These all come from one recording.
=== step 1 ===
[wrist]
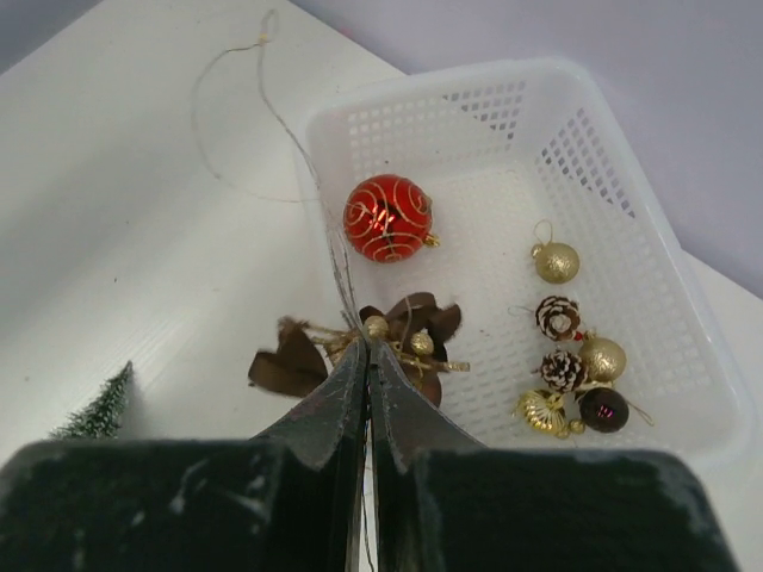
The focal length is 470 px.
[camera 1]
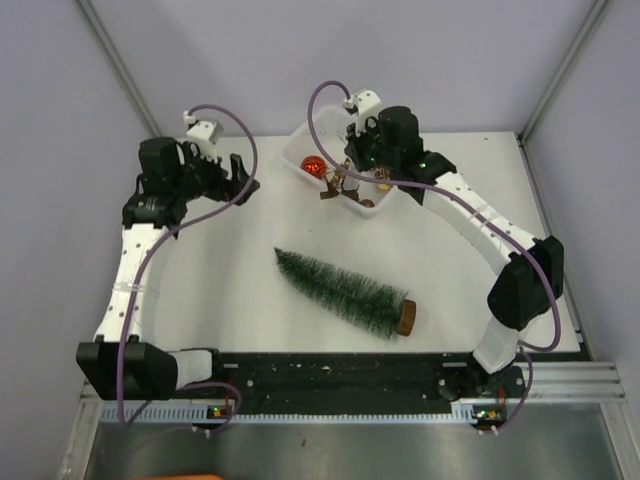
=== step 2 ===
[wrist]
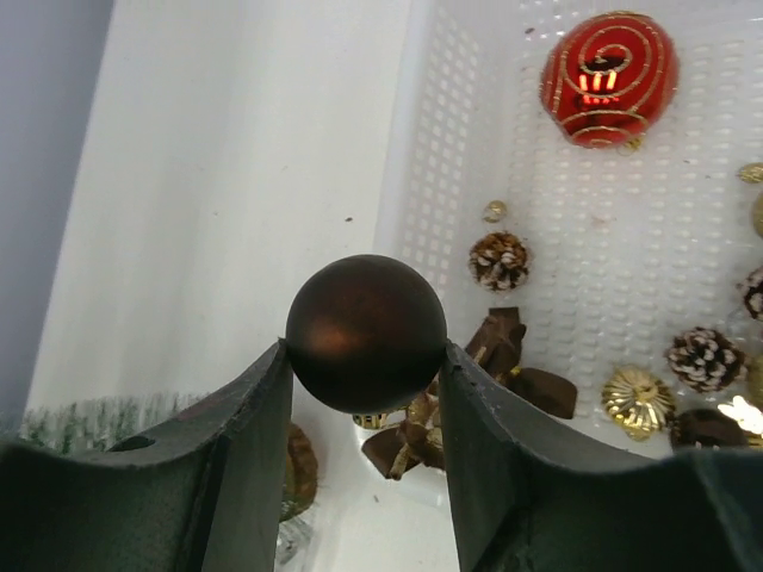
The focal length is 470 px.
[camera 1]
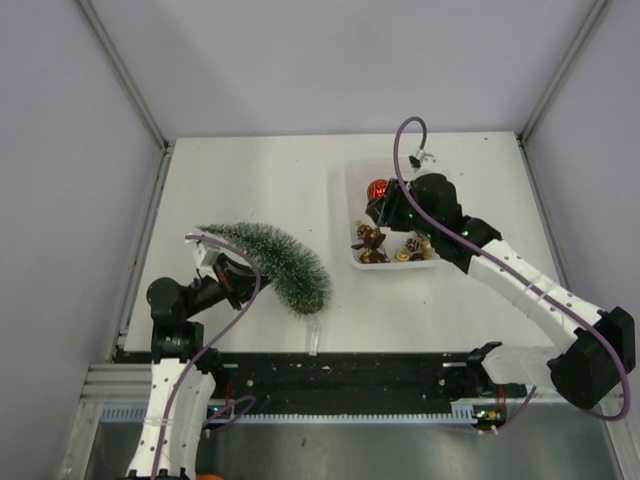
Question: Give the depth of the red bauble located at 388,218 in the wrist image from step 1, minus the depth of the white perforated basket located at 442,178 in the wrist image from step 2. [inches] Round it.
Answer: 3 in

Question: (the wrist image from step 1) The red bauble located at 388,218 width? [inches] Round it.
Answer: 3 in

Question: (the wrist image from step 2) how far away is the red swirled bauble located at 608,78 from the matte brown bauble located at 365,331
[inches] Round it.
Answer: 9 in

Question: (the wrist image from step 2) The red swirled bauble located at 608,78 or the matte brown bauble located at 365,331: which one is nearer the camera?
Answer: the matte brown bauble

